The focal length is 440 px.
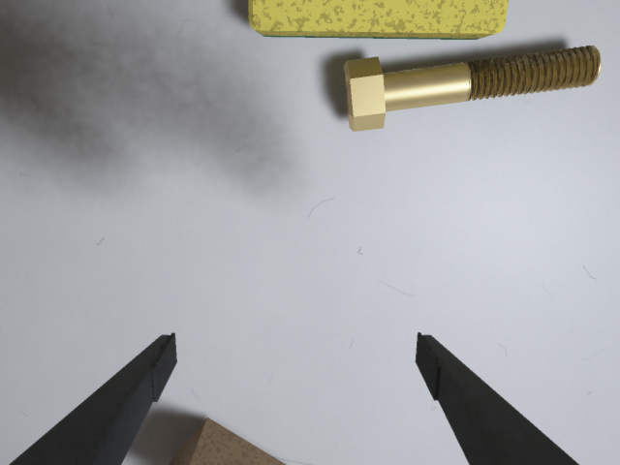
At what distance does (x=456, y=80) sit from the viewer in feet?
0.576

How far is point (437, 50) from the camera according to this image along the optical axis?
0.191 m

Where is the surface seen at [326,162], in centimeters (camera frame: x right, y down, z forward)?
(0.8, -3.3, 20.8)

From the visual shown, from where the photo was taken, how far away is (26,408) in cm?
26.2

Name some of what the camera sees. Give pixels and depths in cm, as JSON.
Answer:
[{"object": "bolt", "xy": [461, 81], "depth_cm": 17.5}]

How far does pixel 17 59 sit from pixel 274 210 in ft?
0.437

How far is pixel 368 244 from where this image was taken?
0.723ft

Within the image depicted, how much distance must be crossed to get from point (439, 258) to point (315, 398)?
0.348 feet

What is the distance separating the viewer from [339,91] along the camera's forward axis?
7.79 inches

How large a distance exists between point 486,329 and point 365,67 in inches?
5.80

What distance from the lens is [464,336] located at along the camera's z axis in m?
0.235

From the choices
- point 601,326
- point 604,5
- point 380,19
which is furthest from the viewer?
point 601,326

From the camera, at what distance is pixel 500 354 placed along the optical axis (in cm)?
23.7

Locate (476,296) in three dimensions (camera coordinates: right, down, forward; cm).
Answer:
(8.5, 3.3, 22.7)

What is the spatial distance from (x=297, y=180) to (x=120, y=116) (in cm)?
8.7

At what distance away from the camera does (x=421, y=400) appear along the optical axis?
0.249 meters

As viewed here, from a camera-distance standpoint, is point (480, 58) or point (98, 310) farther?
point (98, 310)

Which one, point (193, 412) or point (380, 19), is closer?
point (380, 19)
